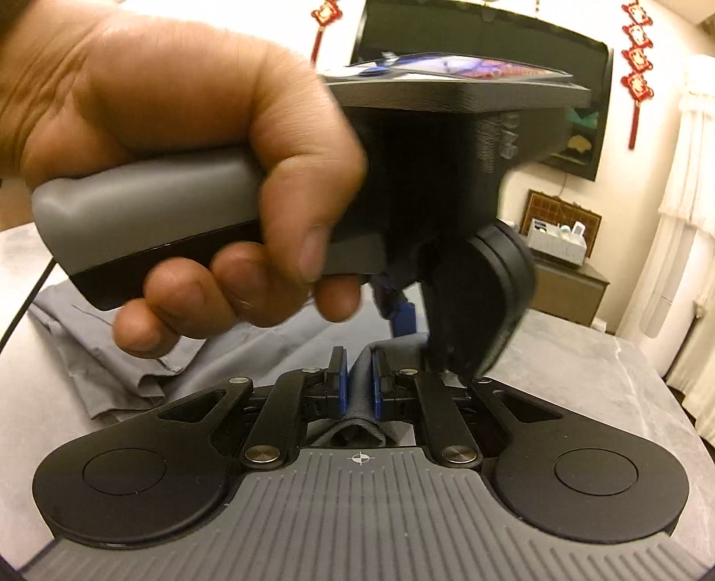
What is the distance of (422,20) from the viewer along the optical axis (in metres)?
1.379

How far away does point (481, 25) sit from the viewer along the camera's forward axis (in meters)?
1.288

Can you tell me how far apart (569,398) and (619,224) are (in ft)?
5.365

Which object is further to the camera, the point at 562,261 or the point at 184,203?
the point at 562,261

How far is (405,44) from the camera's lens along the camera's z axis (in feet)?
4.801

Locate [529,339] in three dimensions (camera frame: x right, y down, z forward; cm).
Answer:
(28.2, 9.2, 52.1)

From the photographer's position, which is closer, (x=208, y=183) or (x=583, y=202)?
(x=208, y=183)

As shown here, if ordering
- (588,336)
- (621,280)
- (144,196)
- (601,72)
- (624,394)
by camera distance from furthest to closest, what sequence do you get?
(621,280), (601,72), (588,336), (624,394), (144,196)

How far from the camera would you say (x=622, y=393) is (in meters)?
0.395

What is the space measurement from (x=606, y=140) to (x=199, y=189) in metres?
1.994

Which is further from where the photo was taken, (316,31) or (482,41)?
(316,31)

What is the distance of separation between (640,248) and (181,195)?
2.117 meters

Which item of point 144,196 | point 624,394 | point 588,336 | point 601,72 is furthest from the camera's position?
point 601,72

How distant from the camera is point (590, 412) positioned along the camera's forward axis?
0.350 metres

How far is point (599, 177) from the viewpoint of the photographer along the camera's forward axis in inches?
55.57

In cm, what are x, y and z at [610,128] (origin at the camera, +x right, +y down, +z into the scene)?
(133.1, -85.5, 129.4)

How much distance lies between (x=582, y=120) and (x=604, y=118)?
0.139 metres

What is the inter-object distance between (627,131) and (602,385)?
66.35 inches

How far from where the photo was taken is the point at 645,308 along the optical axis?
1243 millimetres

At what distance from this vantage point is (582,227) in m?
1.322

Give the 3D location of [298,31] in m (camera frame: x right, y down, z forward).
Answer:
(-0.440, -1.668, 1.686)

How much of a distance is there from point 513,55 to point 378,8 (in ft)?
2.655

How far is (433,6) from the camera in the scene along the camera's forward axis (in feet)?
4.354
